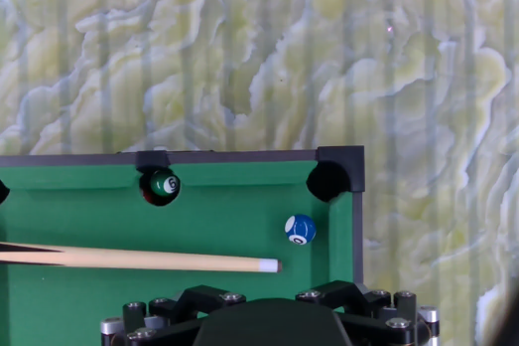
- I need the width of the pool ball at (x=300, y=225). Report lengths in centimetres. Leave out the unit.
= 2.5
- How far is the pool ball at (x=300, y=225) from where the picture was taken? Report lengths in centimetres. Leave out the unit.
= 36.9
